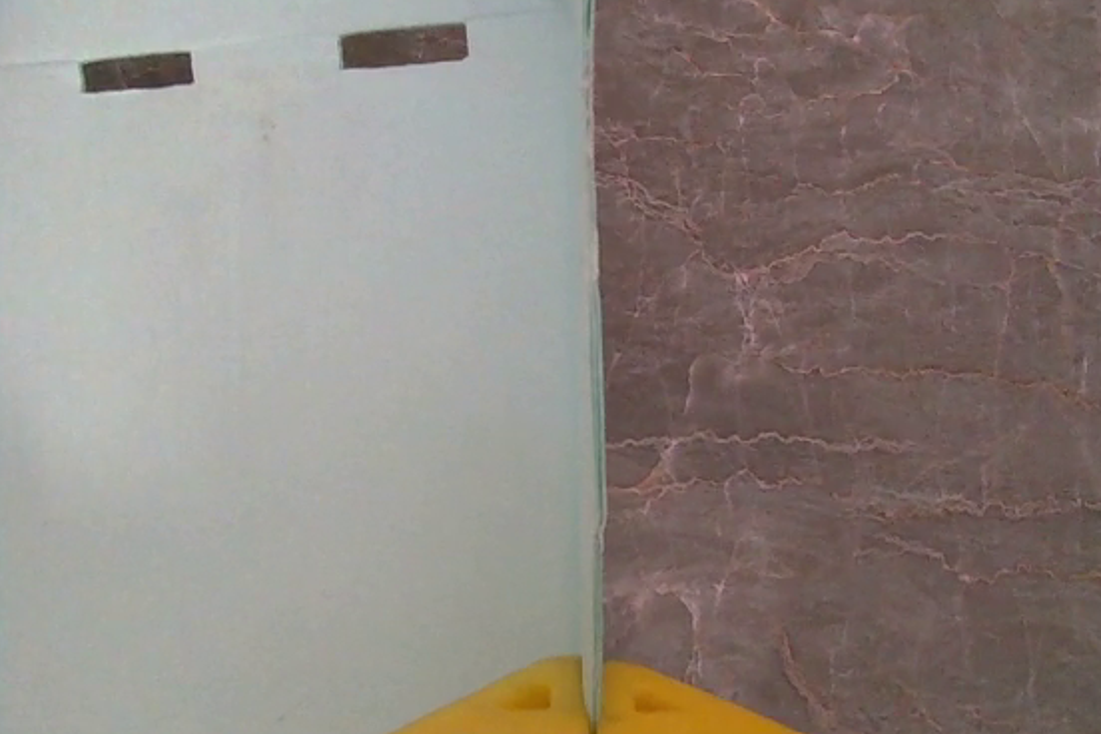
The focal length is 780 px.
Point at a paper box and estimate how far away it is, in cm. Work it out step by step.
Location: (300, 477)
Edge pixels: (0, 413), (596, 406)
Size in pixels = √((596 − 0)² + (413 − 406)²) = 596 px
Physical size ≈ 10.9 cm
Distance from the camera = focal length × physical size / size in pixels = 780 × 10.9 / 596 = 14.3 cm
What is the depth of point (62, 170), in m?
0.149
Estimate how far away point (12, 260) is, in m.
0.144
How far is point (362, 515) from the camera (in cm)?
14.6
